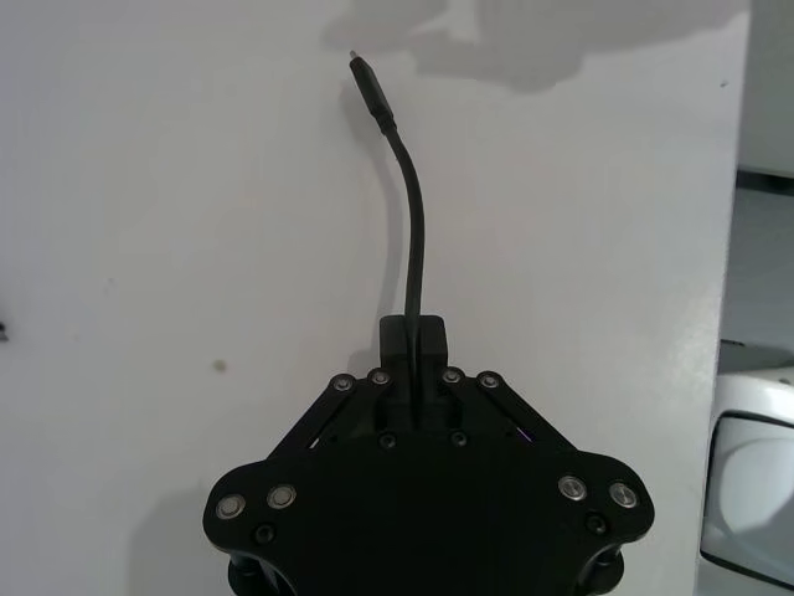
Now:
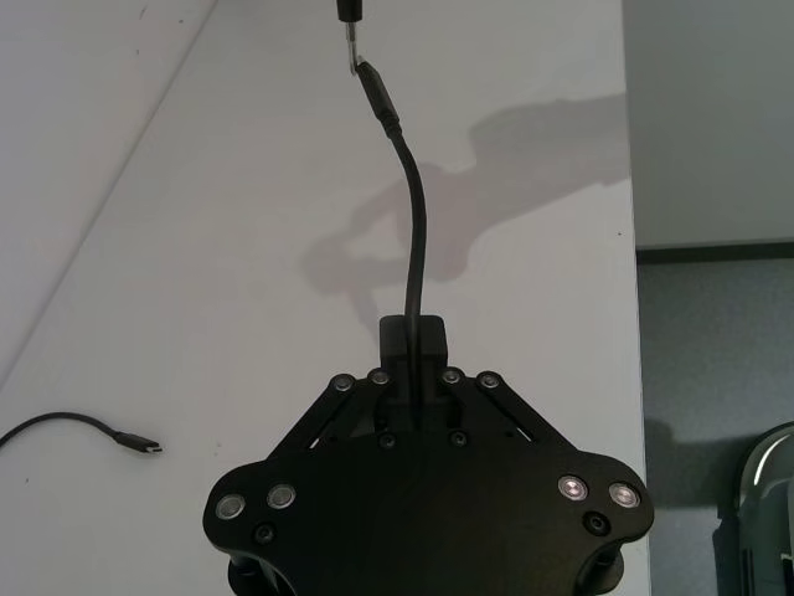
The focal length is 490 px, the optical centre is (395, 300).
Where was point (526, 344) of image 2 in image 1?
[582, 207]
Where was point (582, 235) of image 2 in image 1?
[675, 79]
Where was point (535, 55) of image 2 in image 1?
out of view
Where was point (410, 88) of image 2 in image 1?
out of view
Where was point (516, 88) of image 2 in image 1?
out of view
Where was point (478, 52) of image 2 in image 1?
out of view
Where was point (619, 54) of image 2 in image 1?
out of view
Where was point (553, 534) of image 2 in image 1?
on the gripper
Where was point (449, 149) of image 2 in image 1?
out of view
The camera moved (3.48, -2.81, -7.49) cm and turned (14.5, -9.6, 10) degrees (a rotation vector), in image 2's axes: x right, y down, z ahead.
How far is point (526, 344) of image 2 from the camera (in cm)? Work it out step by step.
Match in image 1: (582, 207)
Lens distortion: small
Without the rotation = (582, 207) rotated by (-14.5, 9.6, -10) degrees = (667, 289)
Disparity in x = 667 − 526 = 141 px
Pixels from centre = 667 − 395 = 272 px
Depth = (focal length × move right − pixels from centre × move ahead) / disparity = (490 × 3.48 − 272 × (-7.49)) / 141 = (1705.2 − (-2037.28)) / 141 = 3742.48 / 141 = 26.5 cm
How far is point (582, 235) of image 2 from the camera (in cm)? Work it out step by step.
Match in image 1: (675, 79)
Lens distortion: small
Without the rotation = (675, 79) rotated by (-14.5, 9.6, -10) degrees = (728, 149)
Disparity in x = 728 − 582 = 146 px
Pixels from centre = 728 − 395 = 333 px
Depth = (focal length × move right − pixels from centre × move ahead) / disparity = (490 × 3.48 − 333 × (-7.49)) / 146 = (1705.2 − (-2494.17)) / 146 = 4199.37 / 146 = 28.8 cm
